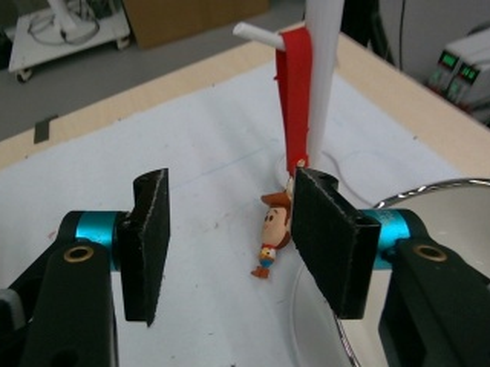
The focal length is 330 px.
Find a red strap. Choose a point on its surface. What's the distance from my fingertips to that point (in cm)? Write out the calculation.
Where the fingertips would meet: at (223, 202), depth ≈ 11.2 cm
Red strap: at (296, 57), depth ≈ 19.8 cm
Ahead = object depth - fingertip depth = 19.8 - 11.2 = 8.6 cm
Right of the fingertips ≈ 5.0 cm
Down from the fingertips ≈ -8.1 cm
Distance = √(ahead² + right² + down²) = √(8.6² + 5.0² + (-8.1)²) = 12.8 cm
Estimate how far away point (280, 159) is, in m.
0.32
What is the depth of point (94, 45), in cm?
196.1
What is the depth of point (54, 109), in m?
1.63
